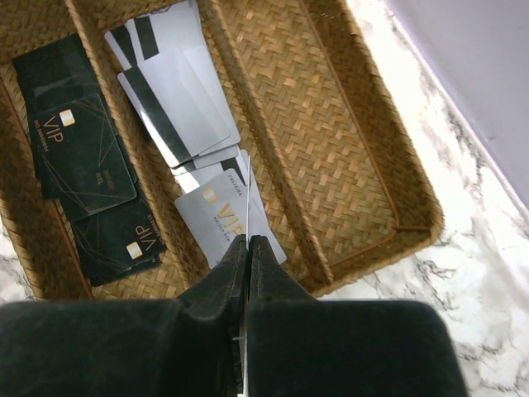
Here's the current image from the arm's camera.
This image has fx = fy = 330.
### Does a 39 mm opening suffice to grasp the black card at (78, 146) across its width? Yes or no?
No.

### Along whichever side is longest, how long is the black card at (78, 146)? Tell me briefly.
around 85 mm

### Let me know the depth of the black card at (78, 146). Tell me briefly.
242 mm from the camera.

